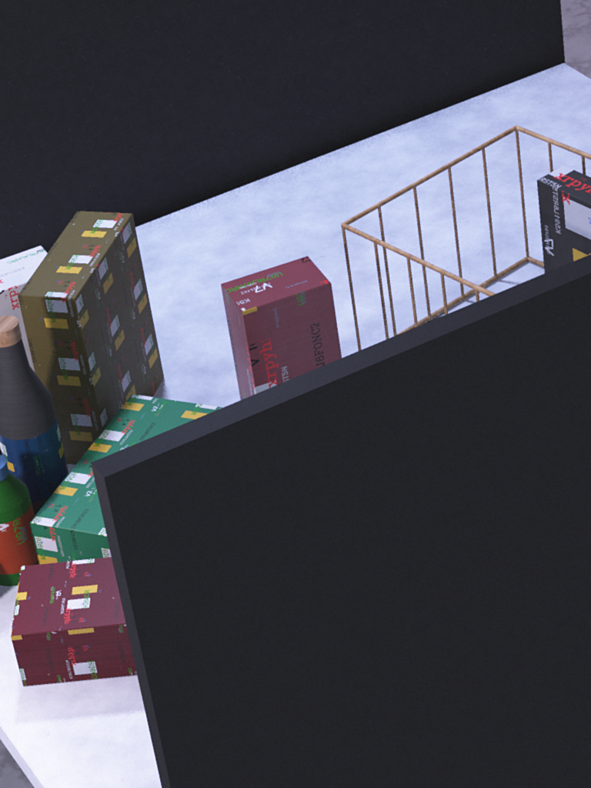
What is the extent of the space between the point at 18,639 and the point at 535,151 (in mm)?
1049

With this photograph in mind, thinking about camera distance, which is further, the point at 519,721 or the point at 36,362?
the point at 36,362

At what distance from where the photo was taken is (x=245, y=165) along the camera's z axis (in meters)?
2.984

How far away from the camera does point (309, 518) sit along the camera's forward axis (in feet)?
5.343

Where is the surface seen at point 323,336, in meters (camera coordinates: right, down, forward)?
(0.028, -0.058, 2.469)

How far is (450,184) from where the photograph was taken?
8.578 feet

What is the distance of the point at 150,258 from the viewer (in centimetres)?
286.0

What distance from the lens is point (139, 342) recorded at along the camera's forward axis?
257.2cm

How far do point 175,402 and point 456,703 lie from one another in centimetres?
78.1

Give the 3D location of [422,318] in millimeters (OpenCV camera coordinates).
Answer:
(139, -82, 2667)

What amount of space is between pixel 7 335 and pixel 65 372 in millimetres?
145

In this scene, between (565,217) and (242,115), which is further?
(242,115)

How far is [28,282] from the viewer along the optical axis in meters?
2.441

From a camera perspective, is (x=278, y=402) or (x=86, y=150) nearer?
(x=278, y=402)

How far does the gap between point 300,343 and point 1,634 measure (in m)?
0.425

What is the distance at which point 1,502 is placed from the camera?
2328mm

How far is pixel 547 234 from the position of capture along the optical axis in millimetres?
2592
